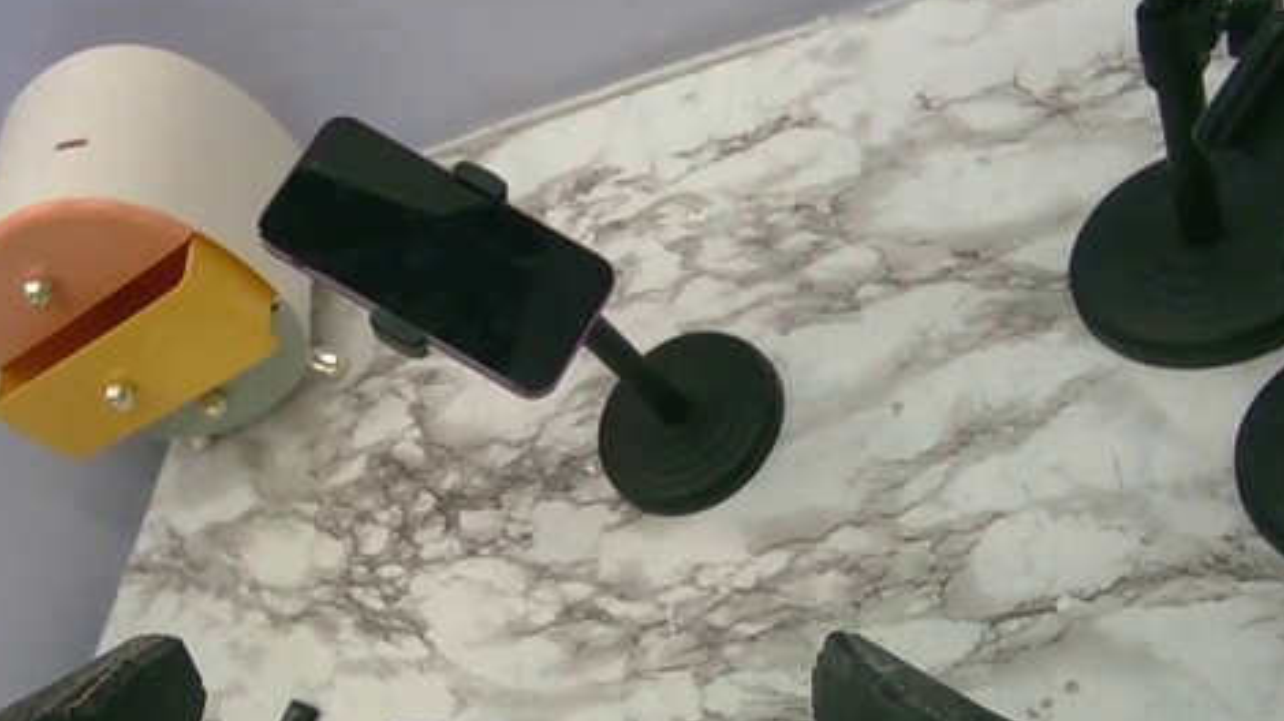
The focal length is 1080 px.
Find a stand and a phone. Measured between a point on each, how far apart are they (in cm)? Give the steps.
Stand: at (1178, 285), depth ≈ 47.0 cm
Phone: at (372, 217), depth ≈ 45.8 cm
Difference across the image ≈ 35.5 cm
Depth difference = 47.0 - 45.8 = 1.2 cm
Straight-line distance = √(difference across the image² + depth difference²) = √(35.5² + 1.2²) = 35.5 cm
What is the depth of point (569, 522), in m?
0.642
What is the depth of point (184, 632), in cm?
82.0
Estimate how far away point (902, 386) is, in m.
0.549
